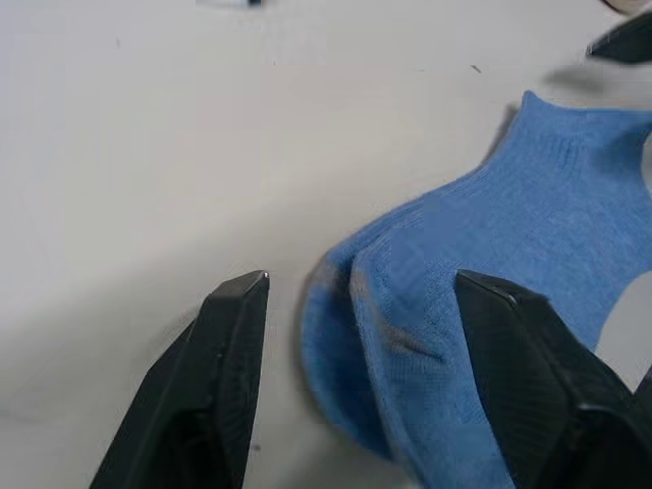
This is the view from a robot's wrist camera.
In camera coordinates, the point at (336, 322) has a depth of 11.5 centimeters.
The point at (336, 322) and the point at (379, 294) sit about 1.5 centimeters from each other.
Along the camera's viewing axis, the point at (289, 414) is 10.0 centimeters out.
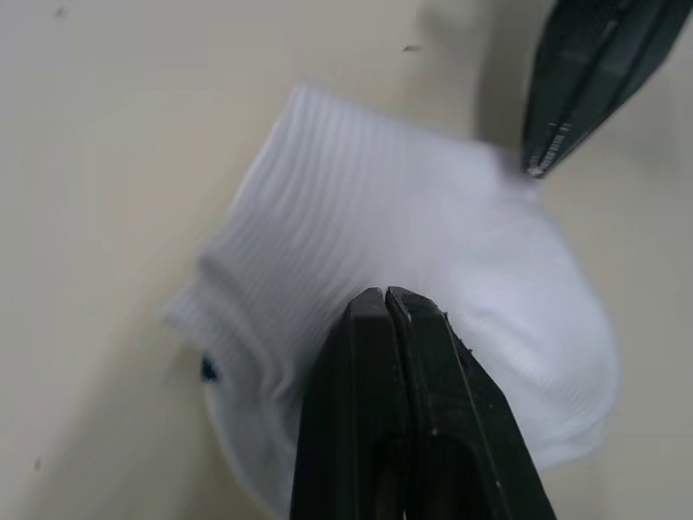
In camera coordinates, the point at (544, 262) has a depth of 11.4 centimeters.
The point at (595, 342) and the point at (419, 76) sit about 11.4 centimeters from each other.
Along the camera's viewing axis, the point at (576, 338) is 10.4 centimeters out.
